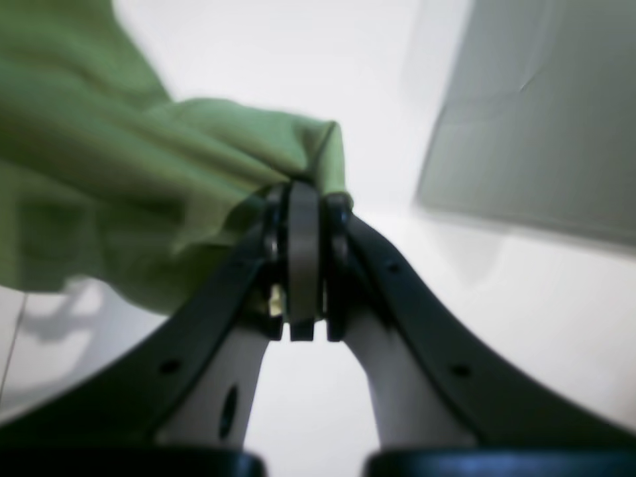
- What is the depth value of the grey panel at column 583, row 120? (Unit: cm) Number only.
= 28.9
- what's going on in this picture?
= a black gripper is holding a crumpled green cloth over a white surface, with a flat grey object off to the upper right.
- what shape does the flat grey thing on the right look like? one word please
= rectangular
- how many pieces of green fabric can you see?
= just one
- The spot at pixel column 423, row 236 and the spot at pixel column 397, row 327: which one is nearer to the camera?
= spot at pixel column 397, row 327
